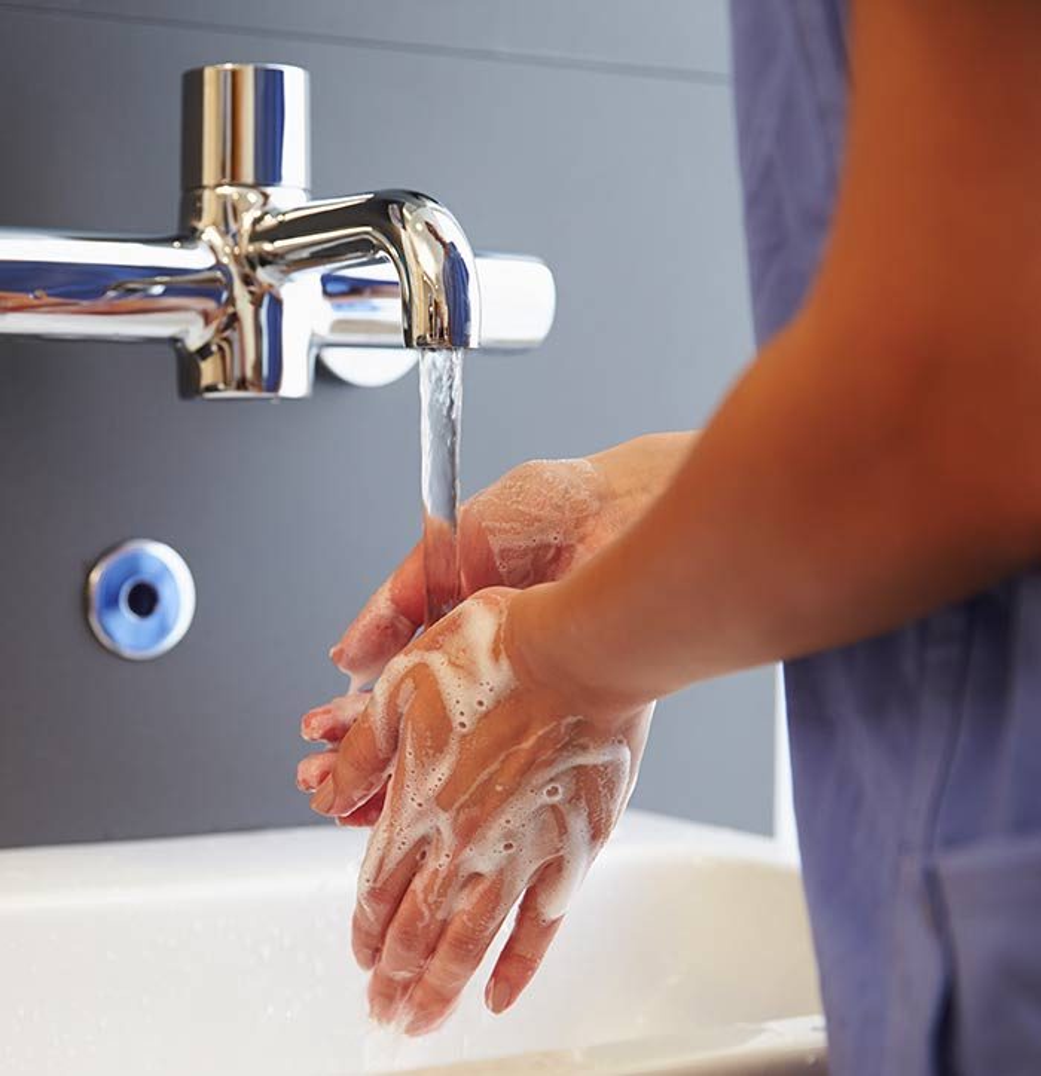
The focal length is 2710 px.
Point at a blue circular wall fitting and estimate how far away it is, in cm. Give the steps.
Location: (140, 599)
Edges: (131, 660), (149, 540)
Apparent size = √((149 − 131)² + (660 − 540)²) = 121 px
Real size ≈ 5.3 cm
Distance = focal length × real size / apparent size = 2710 × 5.3 / 121 = 118.7 cm
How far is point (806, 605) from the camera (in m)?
0.731
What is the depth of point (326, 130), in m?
1.209
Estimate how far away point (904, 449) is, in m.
0.699
